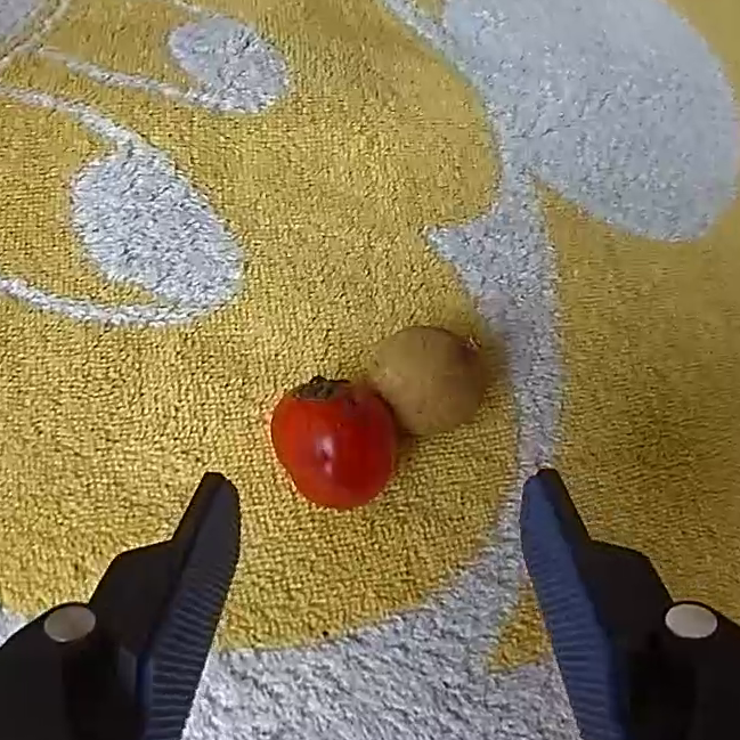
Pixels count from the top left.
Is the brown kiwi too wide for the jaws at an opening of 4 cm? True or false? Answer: False.
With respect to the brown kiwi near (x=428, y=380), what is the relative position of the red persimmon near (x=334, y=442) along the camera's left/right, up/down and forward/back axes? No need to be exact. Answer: 2 cm left, 1 cm down, 1 cm back.
